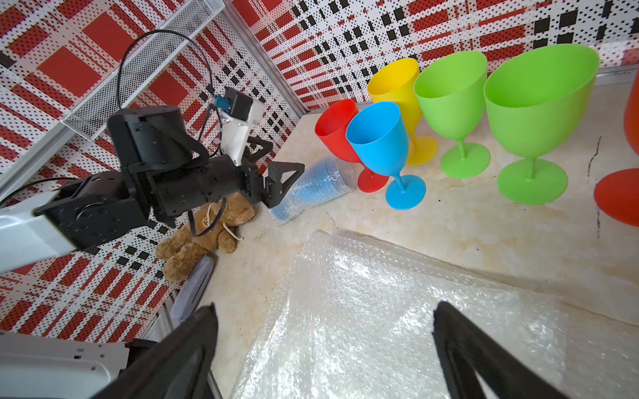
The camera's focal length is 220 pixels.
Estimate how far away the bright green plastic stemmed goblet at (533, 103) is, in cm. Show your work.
Actual size ≈ 18.4 cm
Endpoints: (509, 198), (549, 46)
Size in the image = √((549 - 509)² + (198 - 46)²) = 157 px
Distance = focal length × actual size / size in the image = 220 × 18.4 / 157 = 25.8 cm
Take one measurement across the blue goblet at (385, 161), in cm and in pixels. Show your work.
Actual size ≈ 18.5 cm
Endpoints: (367, 107), (401, 209)
Size in the image = √((401 - 367)² + (209 - 107)²) = 108 px
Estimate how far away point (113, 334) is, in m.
0.618
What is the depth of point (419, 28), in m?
0.476
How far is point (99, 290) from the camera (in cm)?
58.1
